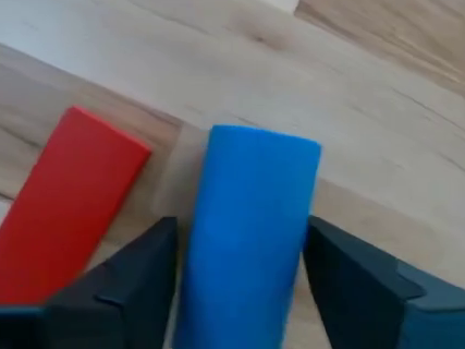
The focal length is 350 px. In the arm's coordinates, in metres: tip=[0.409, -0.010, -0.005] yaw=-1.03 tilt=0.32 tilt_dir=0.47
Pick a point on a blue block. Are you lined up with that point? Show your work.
Blue block: pixel (260, 164)
Going straight down, the gripper lands at: (242, 230)
Offset right in the image ≈ 0.001 m
Offset up in the image ≈ 0.021 m
Image right, in the arm's axes = (cos(yaw), sin(yaw)) = (cos(-1.03), sin(-1.03)) = (0.515, -0.857)
Image up, in the arm's axes = (-sin(yaw), cos(yaw)) = (0.857, 0.515)
Move = offset right × image right + offset up × image up = 0.001 × (0.515, -0.857) + 0.021 × (0.857, 0.515) = (0.019, 0.010) m
Goal = tip + move = (0.409, -0.010) + (0.019, 0.010) = (0.428, 0.000) m
Length of the move = √(0.019² + 0.010²) = 0.021 m
Lined up (within 0.02 m)? 0.021 ≥ 0.02, so no
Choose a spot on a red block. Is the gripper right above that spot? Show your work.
Red block: pixel (86, 169)
Going straight down, the gripper lands at: (242, 230)
Offset right in the image ≈ -0.043 m
Offset up in the image ≈ 0.019 m
Image right, in the arm's axes = (cos(yaw), sin(yaw)) = (cos(-1.03), sin(-1.03)) = (0.515, -0.857)
Image up, in the arm's axes = (-sin(yaw), cos(yaw)) = (0.857, 0.515)
Move = offset right × image right + offset up × image up = -0.043 × (0.515, -0.857) + 0.019 × (0.857, 0.515) = (-0.006, 0.047) m
Goal = tip + move = (0.409, -0.010) + (-0.006, 0.047) = (0.403, 0.037) m
Length of the move = √((-0.006)² + 0.047²) = 0.047 m
Lined up (within 0.02 m)? 0.047 ≥ 0.02, so no
